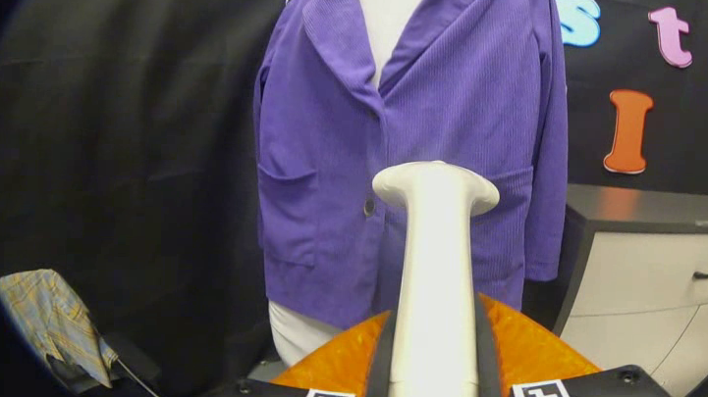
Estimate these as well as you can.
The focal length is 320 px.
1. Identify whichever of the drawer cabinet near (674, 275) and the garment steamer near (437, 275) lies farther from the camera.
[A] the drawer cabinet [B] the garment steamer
A
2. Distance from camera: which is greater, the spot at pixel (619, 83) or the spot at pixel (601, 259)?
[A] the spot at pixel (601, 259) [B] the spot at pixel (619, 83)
B
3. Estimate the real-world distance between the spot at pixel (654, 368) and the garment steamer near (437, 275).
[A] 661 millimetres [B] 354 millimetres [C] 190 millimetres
A
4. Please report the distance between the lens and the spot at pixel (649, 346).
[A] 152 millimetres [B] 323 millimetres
B
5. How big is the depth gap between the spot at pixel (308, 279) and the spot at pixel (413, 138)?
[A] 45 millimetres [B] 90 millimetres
B
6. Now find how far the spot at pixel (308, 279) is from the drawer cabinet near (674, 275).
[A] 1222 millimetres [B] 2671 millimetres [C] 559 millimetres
C
